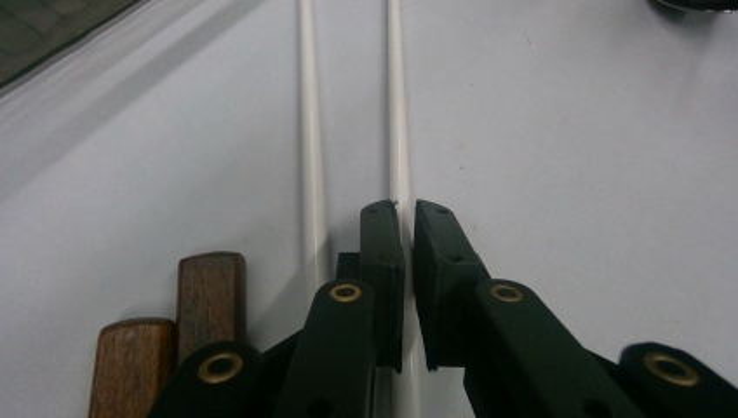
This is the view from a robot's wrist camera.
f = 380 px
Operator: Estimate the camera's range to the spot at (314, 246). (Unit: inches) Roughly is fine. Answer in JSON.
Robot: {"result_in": 4}
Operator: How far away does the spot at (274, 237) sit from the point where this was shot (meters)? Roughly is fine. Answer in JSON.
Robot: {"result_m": 0.11}
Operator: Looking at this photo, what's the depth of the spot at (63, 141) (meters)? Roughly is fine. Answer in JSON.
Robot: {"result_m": 0.11}
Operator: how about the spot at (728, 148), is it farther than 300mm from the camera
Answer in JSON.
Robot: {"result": false}
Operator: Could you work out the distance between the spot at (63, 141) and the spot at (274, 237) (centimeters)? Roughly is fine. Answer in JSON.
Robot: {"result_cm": 7}
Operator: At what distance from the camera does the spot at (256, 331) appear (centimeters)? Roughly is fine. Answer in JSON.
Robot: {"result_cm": 10}
